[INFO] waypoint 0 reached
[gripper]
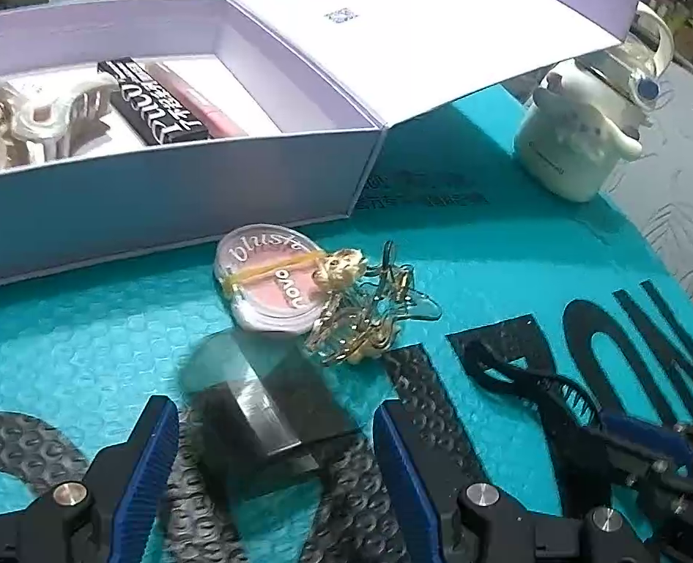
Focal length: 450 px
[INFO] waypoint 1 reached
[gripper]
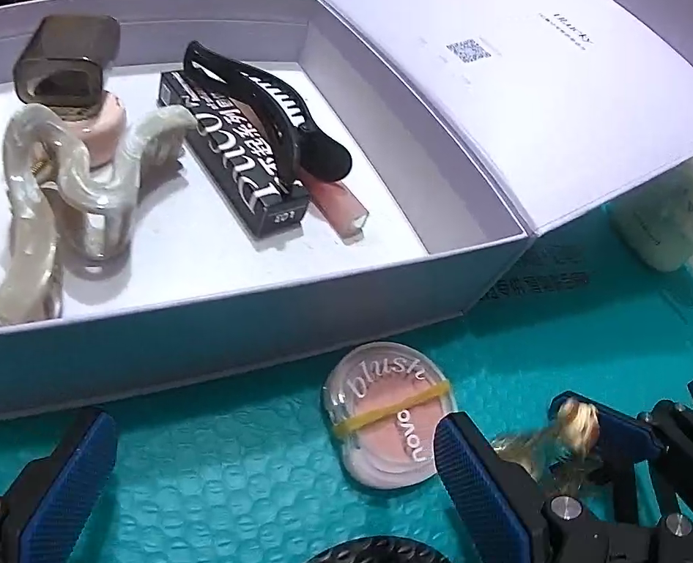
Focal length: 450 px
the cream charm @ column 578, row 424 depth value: 15.5 cm.
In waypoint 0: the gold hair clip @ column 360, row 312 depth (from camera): 16.9 cm.
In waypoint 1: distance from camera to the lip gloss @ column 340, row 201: 20.9 cm.
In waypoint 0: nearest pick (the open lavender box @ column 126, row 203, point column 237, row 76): The open lavender box @ column 126, row 203.
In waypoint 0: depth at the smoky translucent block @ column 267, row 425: 15.4 cm.
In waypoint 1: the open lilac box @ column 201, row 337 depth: 12.3 cm.
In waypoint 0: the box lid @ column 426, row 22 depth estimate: 25.5 cm.
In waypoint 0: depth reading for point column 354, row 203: 24.1 cm.
